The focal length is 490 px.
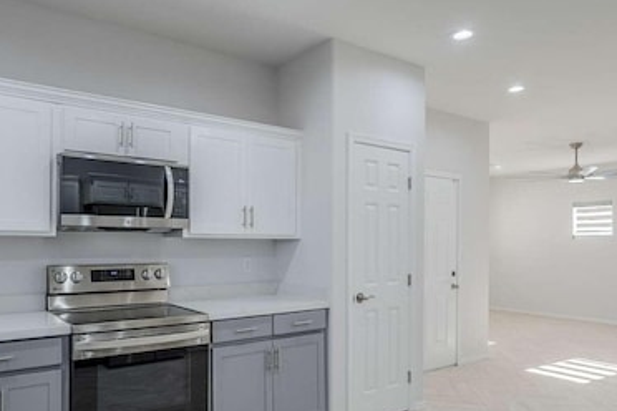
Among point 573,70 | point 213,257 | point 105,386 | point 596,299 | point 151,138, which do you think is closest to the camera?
point 105,386

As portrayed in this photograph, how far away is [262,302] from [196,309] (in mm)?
558

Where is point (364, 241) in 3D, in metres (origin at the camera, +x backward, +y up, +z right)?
(-3.77, -0.28, 0.40)

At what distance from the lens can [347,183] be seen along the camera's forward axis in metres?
3.68

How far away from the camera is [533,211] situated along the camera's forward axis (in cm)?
988

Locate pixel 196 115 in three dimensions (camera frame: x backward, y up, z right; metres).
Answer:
(-3.28, 0.60, -0.77)

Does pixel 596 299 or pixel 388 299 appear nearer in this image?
pixel 388 299

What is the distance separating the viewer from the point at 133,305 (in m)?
3.10

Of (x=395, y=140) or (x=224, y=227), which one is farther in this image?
(x=395, y=140)

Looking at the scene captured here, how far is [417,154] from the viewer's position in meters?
4.22

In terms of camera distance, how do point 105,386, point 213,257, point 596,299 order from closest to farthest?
1. point 105,386
2. point 213,257
3. point 596,299

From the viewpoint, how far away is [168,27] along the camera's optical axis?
11.1 ft

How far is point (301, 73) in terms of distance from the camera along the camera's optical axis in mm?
3971

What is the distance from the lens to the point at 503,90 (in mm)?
4964

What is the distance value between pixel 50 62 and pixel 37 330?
174 cm

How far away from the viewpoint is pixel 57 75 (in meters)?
3.01

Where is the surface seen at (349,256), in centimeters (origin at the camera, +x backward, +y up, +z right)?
(-364, -38, 28)

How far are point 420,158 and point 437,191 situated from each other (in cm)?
145

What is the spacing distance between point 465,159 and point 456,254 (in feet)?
3.62

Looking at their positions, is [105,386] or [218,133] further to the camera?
[218,133]

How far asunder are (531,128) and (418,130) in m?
2.93

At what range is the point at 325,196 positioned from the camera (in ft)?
11.9

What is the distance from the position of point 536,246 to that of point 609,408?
18.9 feet
